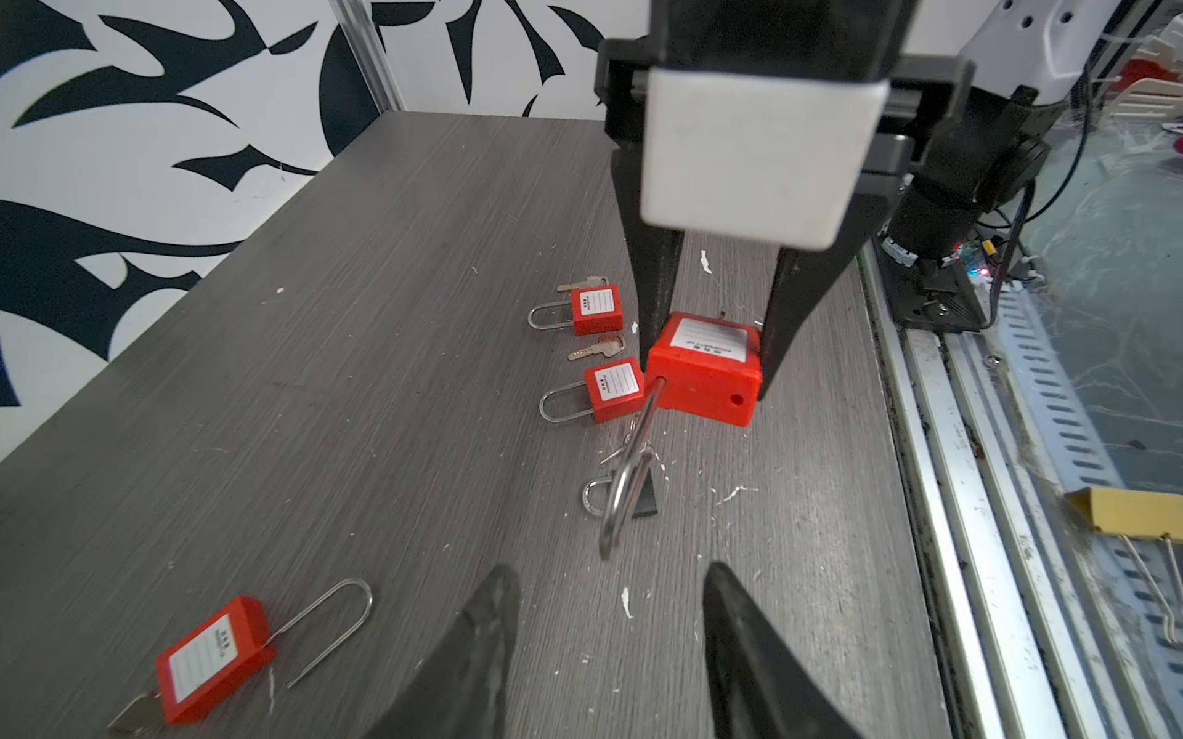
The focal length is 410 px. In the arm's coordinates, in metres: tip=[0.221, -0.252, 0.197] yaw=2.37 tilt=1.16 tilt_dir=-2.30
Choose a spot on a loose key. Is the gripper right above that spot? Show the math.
Loose key: pixel (598, 349)
Spot straight below the gripper: (636, 667)
Offset right in the picture ≈ -0.021 m
Offset up in the picture ≈ 0.221 m
Picture right, in the arm's axes = (cos(yaw), sin(yaw)) = (cos(2.37), sin(2.37)) = (-0.717, 0.697)
Picture up, in the arm's axes = (-sin(yaw), cos(yaw)) = (-0.697, -0.717)
Move = offset right × picture right + offset up × picture up = -0.021 × (-0.717, 0.697) + 0.221 × (-0.697, -0.717) = (-0.139, -0.173) m
New position = tip + move = (0.221, -0.252) + (-0.139, -0.173) = (0.082, -0.425) m
Distance to move = √((-0.139)² + (-0.173)²) = 0.222 m
Lined up (within 0.02 m)? 0.222 ≥ 0.02, so no
